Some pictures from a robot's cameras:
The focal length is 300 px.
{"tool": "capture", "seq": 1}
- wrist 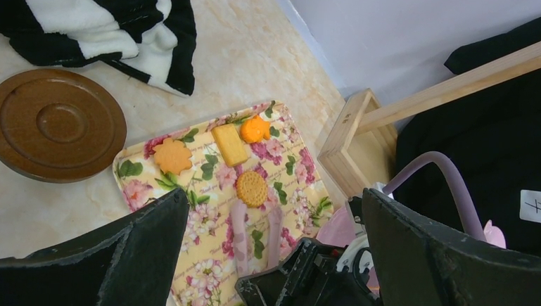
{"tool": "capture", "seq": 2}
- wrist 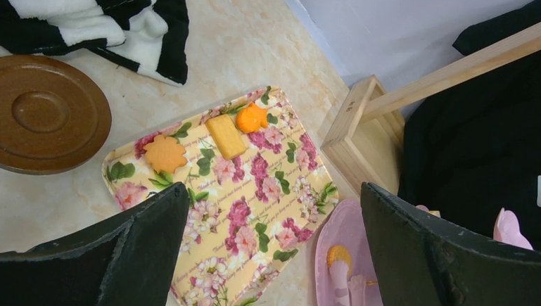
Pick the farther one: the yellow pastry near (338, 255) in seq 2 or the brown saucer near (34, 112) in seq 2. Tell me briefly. The yellow pastry lies farther out.
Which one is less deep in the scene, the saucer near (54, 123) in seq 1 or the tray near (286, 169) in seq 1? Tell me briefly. Pretty sure it's the saucer.
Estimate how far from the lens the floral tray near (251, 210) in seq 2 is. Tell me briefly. 38 cm, roughly.
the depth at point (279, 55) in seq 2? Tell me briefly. Approximately 54 cm.
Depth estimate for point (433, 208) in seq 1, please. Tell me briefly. Roughly 62 cm from the viewpoint.
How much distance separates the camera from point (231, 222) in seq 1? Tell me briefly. Somewhere near 38 cm.
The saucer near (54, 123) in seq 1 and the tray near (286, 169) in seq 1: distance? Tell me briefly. Close to 30 cm.
